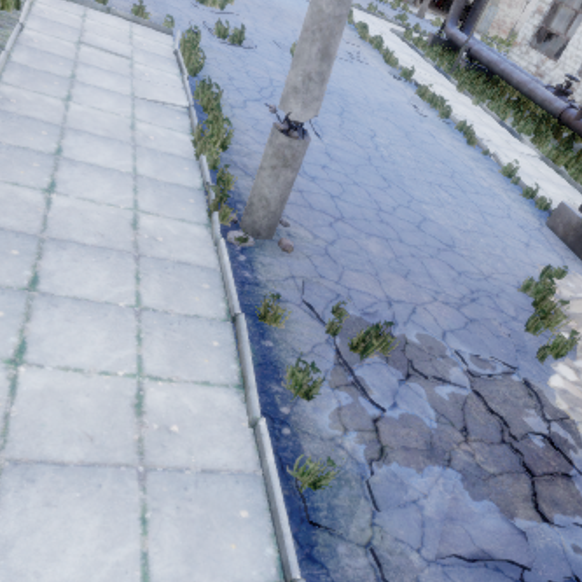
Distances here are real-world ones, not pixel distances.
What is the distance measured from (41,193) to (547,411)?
21.8 ft

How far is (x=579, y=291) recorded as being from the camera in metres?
10.6

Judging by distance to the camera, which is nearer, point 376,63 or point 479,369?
point 479,369

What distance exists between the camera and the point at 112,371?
4882 mm

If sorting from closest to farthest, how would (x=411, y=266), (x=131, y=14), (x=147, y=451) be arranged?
(x=147, y=451) → (x=411, y=266) → (x=131, y=14)

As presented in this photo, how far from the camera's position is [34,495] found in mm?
3668

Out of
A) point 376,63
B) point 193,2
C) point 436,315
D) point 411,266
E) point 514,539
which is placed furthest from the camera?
point 376,63

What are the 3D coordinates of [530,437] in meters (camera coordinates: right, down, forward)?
(2.77, 1.73, 6.34)

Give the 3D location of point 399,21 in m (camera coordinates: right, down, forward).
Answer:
(6.11, -14.84, 34.51)

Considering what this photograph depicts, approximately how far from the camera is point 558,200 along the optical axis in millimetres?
15719

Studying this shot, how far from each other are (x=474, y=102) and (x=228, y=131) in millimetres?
14680

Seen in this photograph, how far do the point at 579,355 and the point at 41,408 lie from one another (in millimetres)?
7421

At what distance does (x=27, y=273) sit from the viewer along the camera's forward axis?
5555 millimetres

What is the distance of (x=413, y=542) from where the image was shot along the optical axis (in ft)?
14.7

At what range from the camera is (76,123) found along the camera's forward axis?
343 inches

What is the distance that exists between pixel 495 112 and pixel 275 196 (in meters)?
17.7

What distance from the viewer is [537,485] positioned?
563cm

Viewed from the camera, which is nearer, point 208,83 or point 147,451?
point 147,451

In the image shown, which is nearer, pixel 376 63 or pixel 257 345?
pixel 257 345

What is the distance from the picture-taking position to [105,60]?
11445mm

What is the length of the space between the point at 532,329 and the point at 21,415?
7.18 metres

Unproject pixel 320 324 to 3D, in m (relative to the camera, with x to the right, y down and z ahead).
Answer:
(0.35, 0.44, 6.70)

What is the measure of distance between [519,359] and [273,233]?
3.84 metres
